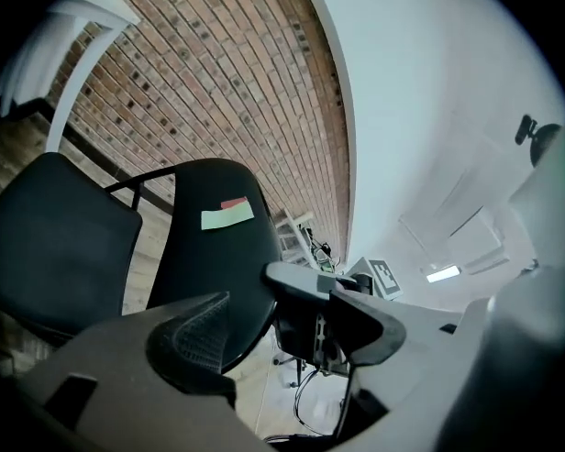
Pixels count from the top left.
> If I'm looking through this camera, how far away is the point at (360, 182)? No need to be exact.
113 cm.
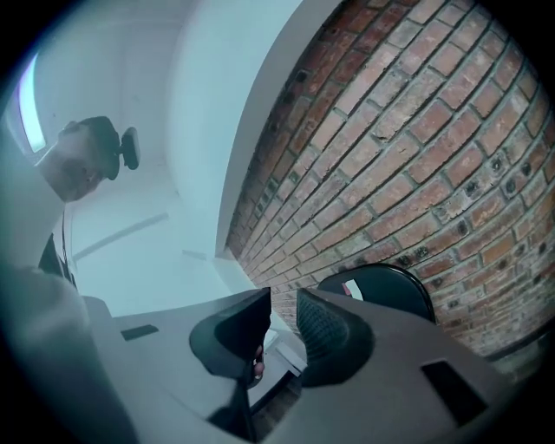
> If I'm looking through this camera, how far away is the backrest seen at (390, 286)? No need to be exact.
26 cm.
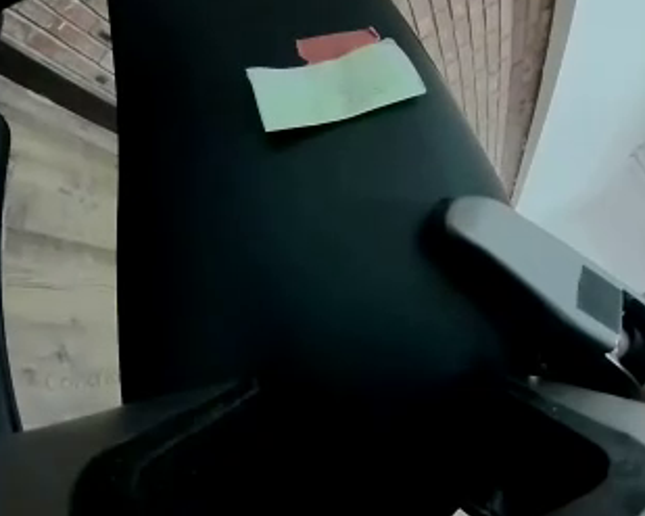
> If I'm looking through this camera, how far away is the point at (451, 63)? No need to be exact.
92 cm.
